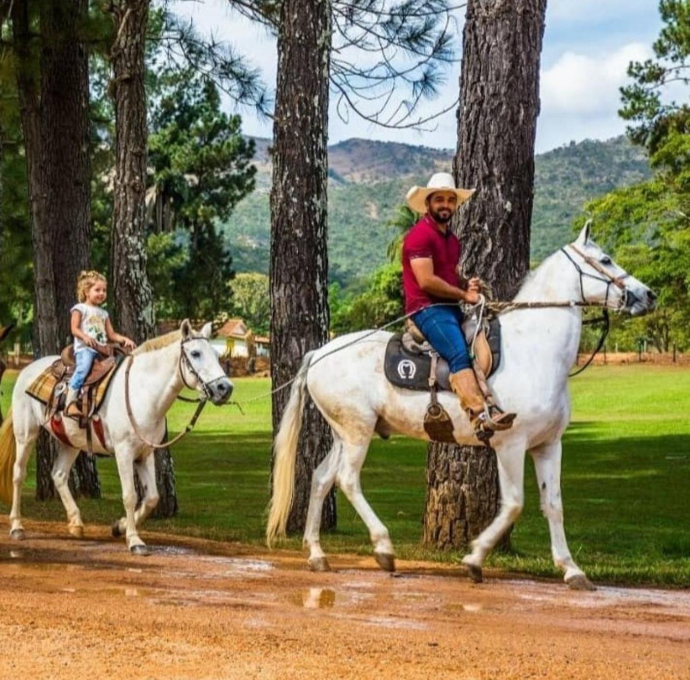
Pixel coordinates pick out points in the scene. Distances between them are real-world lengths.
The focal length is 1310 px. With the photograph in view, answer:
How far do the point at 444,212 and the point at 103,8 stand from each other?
9.98m

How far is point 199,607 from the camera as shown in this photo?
7957 mm

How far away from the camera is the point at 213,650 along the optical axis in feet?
21.1

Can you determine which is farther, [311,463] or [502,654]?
[311,463]

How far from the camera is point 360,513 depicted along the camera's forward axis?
33.3 ft

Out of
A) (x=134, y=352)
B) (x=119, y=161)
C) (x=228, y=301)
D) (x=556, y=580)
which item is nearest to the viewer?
(x=556, y=580)

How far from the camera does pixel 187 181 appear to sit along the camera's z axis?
6569 centimetres

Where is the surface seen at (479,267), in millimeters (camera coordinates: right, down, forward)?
(1170, -626, 11422)

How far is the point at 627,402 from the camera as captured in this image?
52.2 meters

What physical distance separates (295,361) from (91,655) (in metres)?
7.28

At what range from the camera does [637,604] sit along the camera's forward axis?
866 centimetres

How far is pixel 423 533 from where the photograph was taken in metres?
11.9

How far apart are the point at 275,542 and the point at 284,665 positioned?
6.01 meters

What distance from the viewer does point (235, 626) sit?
7.19 metres

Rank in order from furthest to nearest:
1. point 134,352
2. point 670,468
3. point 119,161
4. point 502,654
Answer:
1. point 670,468
2. point 119,161
3. point 134,352
4. point 502,654

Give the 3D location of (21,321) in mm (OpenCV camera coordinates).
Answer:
(-14985, -846, 60844)

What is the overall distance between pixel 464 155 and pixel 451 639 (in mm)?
5678

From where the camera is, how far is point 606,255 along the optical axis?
32.0ft

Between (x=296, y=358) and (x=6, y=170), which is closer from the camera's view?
(x=296, y=358)

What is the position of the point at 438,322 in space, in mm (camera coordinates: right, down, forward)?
(683, -129, 9578)

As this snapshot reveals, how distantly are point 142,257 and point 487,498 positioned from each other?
233 inches

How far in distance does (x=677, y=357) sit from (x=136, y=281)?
6354 cm

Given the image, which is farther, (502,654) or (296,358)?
(296,358)
